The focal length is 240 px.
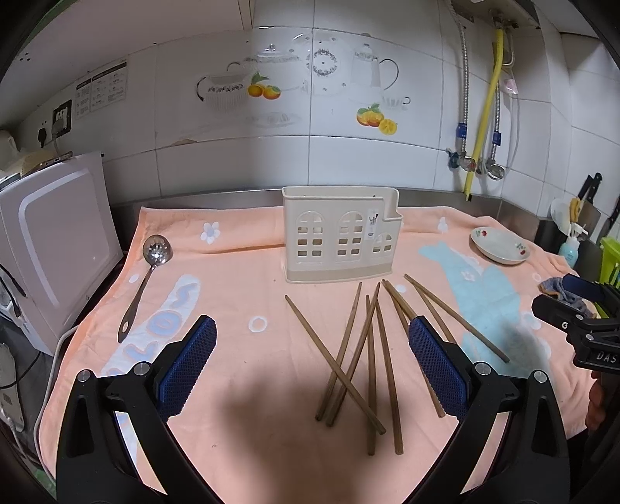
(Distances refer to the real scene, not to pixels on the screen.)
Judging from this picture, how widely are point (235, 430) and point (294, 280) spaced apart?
250 mm

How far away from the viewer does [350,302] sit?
1.125 ft

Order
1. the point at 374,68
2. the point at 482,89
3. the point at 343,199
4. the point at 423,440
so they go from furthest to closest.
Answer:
the point at 482,89, the point at 374,68, the point at 343,199, the point at 423,440

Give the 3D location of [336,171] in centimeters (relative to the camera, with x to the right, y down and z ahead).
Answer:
(5.1, -16.9, 49.2)

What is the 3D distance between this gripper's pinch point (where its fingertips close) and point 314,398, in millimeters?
137

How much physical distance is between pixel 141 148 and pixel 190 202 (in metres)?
0.176

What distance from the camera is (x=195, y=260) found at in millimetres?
429

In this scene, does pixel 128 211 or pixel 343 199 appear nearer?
pixel 343 199

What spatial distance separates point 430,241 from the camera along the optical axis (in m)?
0.535

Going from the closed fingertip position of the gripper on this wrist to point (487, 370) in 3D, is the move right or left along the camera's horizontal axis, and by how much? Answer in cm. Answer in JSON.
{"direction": "right", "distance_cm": 6.1}

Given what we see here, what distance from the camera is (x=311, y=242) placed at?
35.4cm

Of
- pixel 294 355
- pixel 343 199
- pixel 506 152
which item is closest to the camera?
pixel 294 355

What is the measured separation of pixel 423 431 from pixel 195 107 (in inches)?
23.82

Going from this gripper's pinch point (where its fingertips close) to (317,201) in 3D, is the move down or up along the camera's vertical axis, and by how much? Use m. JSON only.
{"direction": "up", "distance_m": 0.102}

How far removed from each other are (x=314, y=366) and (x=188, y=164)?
43.7 cm

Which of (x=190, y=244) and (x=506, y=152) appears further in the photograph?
(x=506, y=152)

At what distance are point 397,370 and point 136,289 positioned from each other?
1.390ft

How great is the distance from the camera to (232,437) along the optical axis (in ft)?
0.524

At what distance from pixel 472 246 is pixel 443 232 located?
0.293 feet

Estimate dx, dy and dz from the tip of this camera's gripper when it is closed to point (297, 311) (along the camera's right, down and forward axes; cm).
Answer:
(-2.0, 4.9, 19.2)

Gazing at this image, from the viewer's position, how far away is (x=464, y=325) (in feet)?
0.949

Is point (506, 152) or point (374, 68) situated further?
point (506, 152)

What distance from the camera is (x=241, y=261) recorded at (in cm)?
43.0

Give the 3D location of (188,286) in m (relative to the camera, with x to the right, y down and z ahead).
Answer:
(-0.208, 0.059, 0.359)

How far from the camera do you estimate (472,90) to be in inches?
16.64

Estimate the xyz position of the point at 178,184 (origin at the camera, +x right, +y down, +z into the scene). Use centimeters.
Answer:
(-28.4, -14.1, 43.6)

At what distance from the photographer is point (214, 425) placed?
0.550ft
